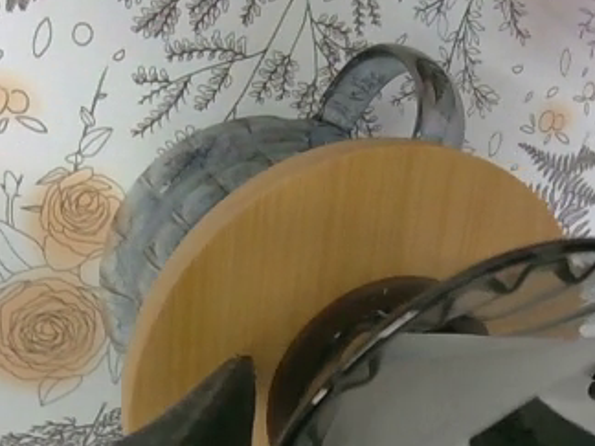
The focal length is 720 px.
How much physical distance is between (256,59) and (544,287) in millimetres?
145

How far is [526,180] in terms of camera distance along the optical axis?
11.89 inches

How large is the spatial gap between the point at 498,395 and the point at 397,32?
0.18 m

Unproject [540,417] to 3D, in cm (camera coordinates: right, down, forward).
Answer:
(3.6, 2.9, 10.3)

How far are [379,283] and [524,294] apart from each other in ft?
0.13

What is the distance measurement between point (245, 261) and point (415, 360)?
4.5 cm

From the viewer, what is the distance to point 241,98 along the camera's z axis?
0.818 ft

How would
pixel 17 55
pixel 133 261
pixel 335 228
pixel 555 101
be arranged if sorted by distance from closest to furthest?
pixel 335 228
pixel 17 55
pixel 133 261
pixel 555 101

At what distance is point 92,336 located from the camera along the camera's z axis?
9.89 inches

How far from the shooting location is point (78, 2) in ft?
0.74

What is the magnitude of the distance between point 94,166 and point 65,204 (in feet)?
0.05

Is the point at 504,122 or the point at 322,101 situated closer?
the point at 322,101

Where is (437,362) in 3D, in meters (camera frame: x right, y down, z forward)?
(0.026, 0.025, 0.127)

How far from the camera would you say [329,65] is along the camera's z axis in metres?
0.26

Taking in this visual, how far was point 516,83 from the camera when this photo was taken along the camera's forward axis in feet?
0.94

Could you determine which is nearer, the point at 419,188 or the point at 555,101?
the point at 419,188

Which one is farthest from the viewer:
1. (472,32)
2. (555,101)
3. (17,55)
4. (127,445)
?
(555,101)

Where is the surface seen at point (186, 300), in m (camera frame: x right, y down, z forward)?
(-0.023, 0.016, 0.154)

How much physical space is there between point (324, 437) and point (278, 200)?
0.05 m

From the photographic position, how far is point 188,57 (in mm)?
240

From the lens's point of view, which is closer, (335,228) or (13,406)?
(335,228)

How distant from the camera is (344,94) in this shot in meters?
0.26

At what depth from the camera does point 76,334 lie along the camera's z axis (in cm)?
24.9
